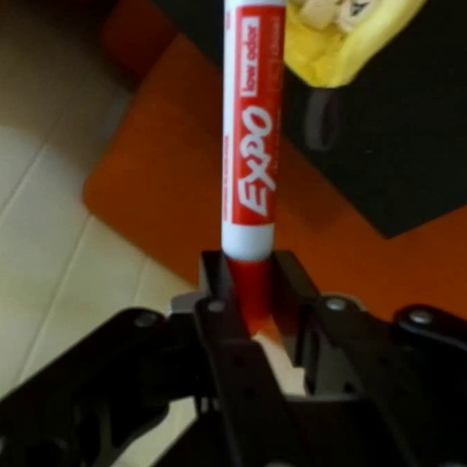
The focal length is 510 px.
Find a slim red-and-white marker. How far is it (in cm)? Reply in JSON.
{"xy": [253, 185], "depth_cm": 15.3}
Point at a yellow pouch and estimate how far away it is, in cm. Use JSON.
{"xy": [326, 54], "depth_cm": 29.7}
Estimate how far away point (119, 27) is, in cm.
67.2
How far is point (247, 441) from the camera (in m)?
0.075
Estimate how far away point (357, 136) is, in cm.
37.4
